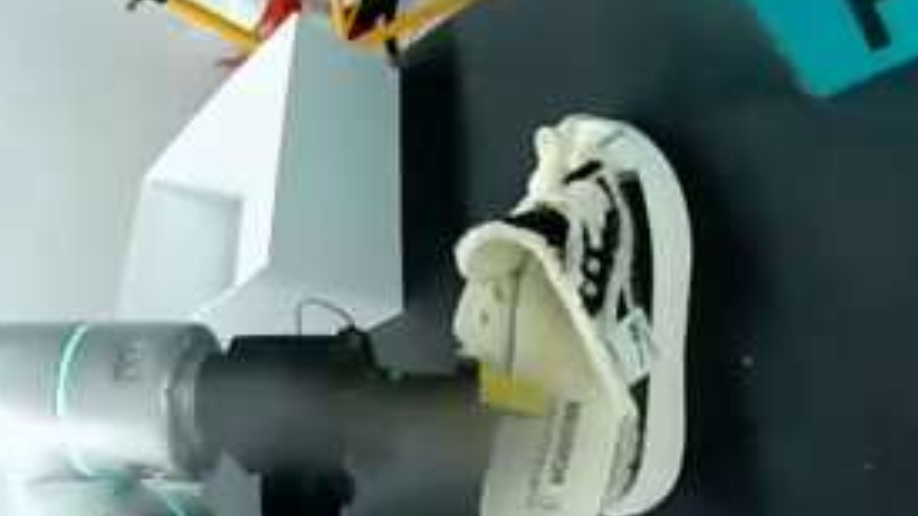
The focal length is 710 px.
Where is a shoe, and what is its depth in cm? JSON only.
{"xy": [574, 299], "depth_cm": 36.6}
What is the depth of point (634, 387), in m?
0.387
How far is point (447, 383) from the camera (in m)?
0.385
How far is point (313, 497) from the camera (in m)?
0.349
